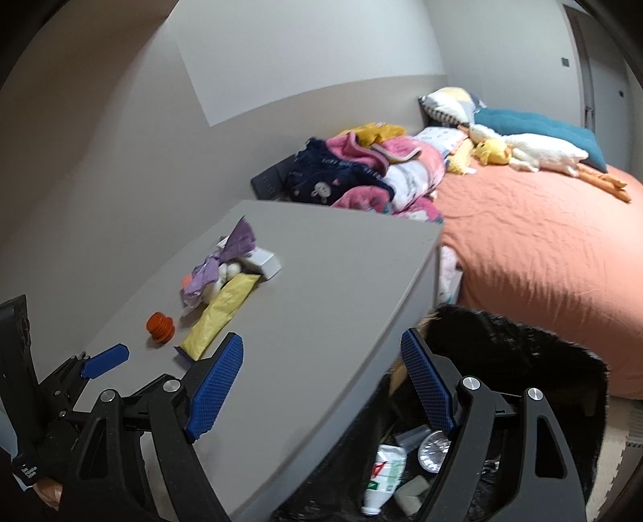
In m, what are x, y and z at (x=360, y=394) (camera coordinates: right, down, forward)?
(0.040, 0.128, 0.231)

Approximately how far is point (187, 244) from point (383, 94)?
1100 mm

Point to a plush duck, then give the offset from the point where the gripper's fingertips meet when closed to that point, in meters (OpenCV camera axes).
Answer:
(494, 151), offset (0.871, -0.639, 0.785)

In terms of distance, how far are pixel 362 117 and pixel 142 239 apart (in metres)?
0.917

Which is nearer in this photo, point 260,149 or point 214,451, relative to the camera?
point 214,451

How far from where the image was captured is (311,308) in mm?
269

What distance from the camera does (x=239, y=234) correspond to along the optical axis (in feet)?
1.111

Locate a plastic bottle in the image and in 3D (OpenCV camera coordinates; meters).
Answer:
(384, 474), at (0.102, 0.336, 0.294)

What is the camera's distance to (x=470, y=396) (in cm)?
6.5

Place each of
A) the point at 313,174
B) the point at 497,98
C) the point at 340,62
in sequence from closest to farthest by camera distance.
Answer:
the point at 313,174 < the point at 340,62 < the point at 497,98

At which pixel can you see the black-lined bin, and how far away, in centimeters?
(523, 361), 24.0 centimeters

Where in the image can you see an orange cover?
(543, 249)

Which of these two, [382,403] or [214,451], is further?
[382,403]

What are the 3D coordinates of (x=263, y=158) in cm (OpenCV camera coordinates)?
(-16.1, -30.3, 61.1)

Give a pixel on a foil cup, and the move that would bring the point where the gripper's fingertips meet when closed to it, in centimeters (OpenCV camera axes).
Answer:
[432,450], offset (18.2, 26.3, 17.0)

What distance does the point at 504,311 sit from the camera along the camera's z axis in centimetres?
57.9

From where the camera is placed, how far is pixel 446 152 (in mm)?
991

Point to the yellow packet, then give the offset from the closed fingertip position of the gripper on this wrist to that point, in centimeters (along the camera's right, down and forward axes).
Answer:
(219, 313), offset (-12.4, 1.6, 14.7)

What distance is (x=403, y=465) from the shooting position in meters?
0.302

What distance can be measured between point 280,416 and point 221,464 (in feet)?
0.253

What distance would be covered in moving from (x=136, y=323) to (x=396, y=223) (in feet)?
1.555

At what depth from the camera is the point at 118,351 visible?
0.554 feet

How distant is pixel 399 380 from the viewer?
0.307 metres
